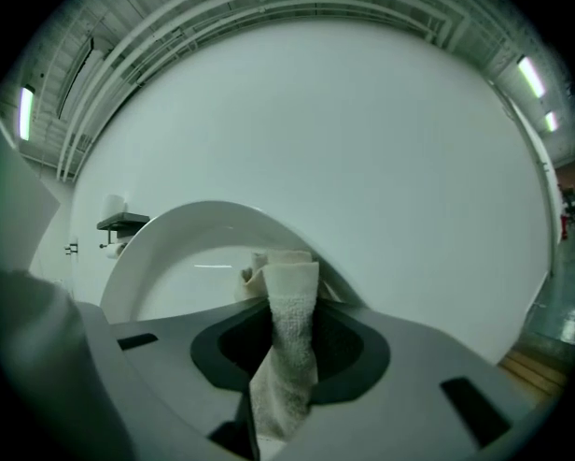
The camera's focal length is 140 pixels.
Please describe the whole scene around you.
A beige cloth hangs between the dark pads of my gripper, with a glossy white rounded fixture just beyond it. A big plain white surface fills much of the view, and a small dark shelf is mounted to the left. Overhead there are pipes and bright strip lights on a high industrial-looking ceiling.
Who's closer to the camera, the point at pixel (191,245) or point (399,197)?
the point at pixel (191,245)
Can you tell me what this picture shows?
My gripper is holding a pale cloth in front of a smooth, white, curved fixture, with a large plain white surface behind it.
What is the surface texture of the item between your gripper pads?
It has a fuzzy, nubby texture like terry cloth.
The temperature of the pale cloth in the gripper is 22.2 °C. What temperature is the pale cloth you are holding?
22.2 °C
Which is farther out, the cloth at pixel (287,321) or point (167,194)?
point (167,194)
